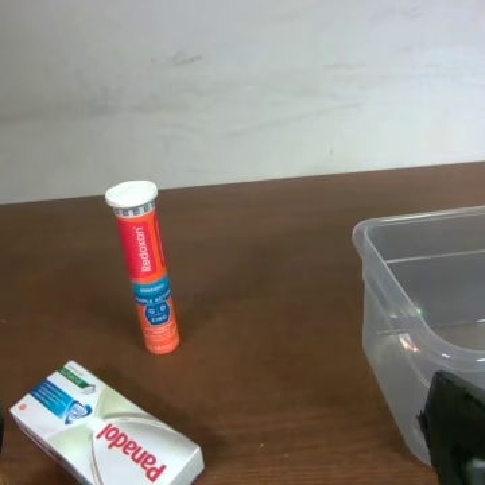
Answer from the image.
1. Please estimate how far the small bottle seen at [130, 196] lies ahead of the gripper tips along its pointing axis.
19.2 centimetres
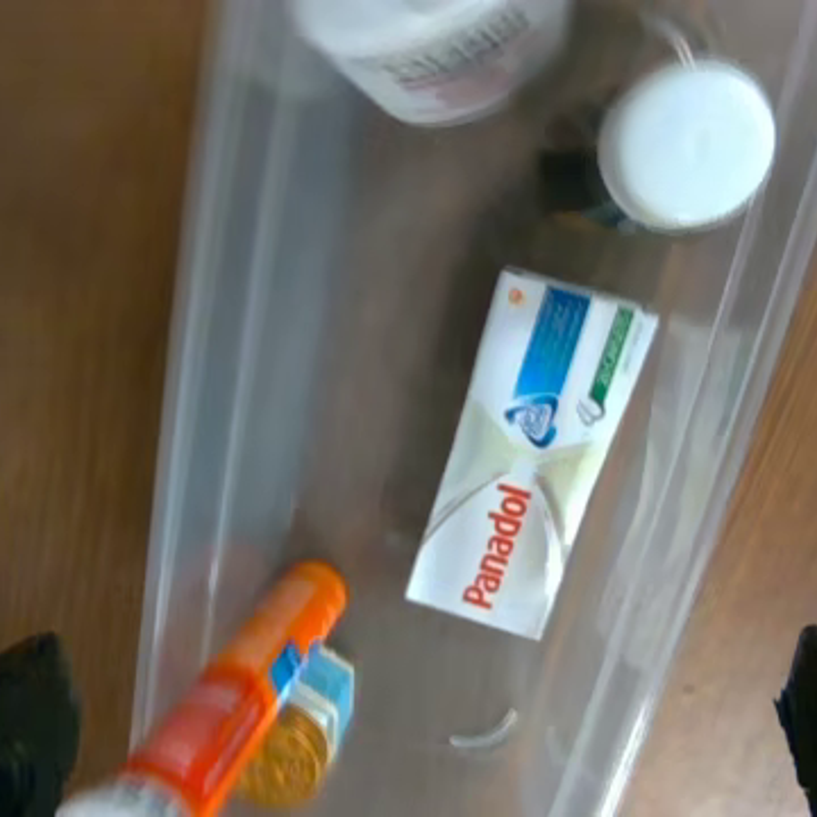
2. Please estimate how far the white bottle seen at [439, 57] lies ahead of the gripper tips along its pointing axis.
12.6 centimetres
